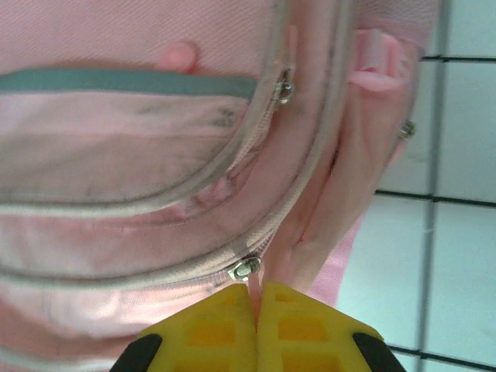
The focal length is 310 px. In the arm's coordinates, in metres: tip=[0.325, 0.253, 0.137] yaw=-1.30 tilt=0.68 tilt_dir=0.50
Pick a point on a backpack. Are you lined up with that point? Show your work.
Backpack: at (195, 147)
Where the gripper would land if it went straight down: (268, 289)
Gap right in the image ≈ -0.029 m
Gap up in the image ≈ 0.061 m
Image right, in the arm's axes = (cos(yaw), sin(yaw)) = (cos(-1.30), sin(-1.30)) = (0.267, -0.964)
Image up, in the arm's axes = (-sin(yaw), cos(yaw)) = (0.964, 0.267)
Move = gap right × image right + gap up × image up = -0.029 × (0.267, -0.964) + 0.061 × (0.964, 0.267) = (0.051, 0.044) m
Target = tip + move = (0.325, 0.253) + (0.051, 0.044) = (0.376, 0.297) m
Distance to move = √(0.051² + 0.044²) = 0.067 m
Lined up (within 0.02 m)? 0.067 ≥ 0.02, so no
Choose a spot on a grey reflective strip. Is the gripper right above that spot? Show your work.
Grey reflective strip: at (160, 83)
Where the gripper would land if it went straight down: (268, 289)
Gap right in the image ≈ -0.048 m
Gap up in the image ≈ 0.094 m
Image right, in the arm's axes = (cos(yaw), sin(yaw)) = (cos(-1.30), sin(-1.30)) = (0.267, -0.964)
Image up, in the arm's axes = (-sin(yaw), cos(yaw)) = (0.964, 0.267)
Move = gap right × image right + gap up × image up = -0.048 × (0.267, -0.964) + 0.094 × (0.964, 0.267) = (0.078, 0.071) m
Target = tip + move = (0.325, 0.253) + (0.078, 0.071) = (0.403, 0.324) m
Distance to move = √(0.078² + 0.071²) = 0.105 m
Lined up (within 0.02 m)? 0.105 ≥ 0.02, so no
